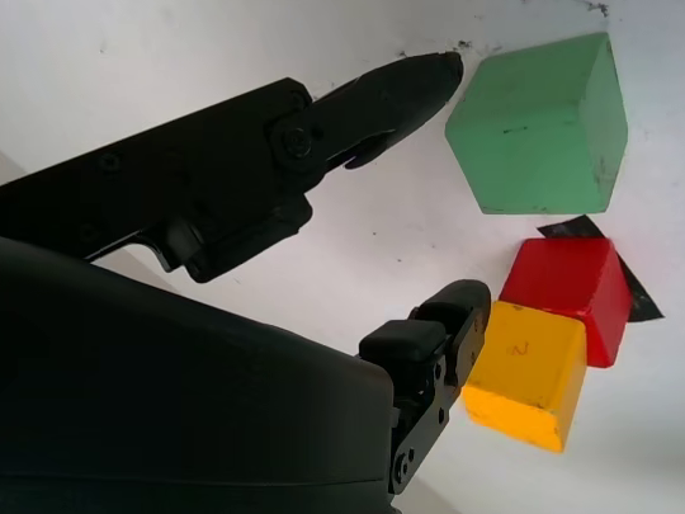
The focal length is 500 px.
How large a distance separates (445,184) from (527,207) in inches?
3.65

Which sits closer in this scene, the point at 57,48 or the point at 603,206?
the point at 603,206

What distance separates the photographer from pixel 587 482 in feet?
1.689

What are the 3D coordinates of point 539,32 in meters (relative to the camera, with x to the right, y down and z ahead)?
(0.080, -0.091, 0.197)

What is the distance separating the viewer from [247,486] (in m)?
0.067

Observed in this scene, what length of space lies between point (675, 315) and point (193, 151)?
0.292 metres

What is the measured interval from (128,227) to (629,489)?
21.87 inches

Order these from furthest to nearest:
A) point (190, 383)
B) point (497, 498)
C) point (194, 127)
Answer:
1. point (497, 498)
2. point (194, 127)
3. point (190, 383)

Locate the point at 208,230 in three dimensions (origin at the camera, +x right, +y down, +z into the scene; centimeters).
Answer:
(-2.2, -0.4, 8.3)

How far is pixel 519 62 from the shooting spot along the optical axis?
0.200 m

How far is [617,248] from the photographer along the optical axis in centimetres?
26.0

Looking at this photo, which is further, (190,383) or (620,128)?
(620,128)

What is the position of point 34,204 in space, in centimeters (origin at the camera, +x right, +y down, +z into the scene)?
(-4.2, -0.7, 6.9)

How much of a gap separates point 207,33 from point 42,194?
0.261 m

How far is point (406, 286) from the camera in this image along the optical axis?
0.410 meters

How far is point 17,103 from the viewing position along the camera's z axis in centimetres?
52.1

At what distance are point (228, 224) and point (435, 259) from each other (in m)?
0.286

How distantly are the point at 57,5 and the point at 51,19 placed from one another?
24mm

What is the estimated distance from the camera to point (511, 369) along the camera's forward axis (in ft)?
0.738

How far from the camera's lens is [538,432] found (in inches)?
8.89

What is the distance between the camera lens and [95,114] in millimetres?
447

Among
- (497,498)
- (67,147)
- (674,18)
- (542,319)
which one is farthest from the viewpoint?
(497,498)
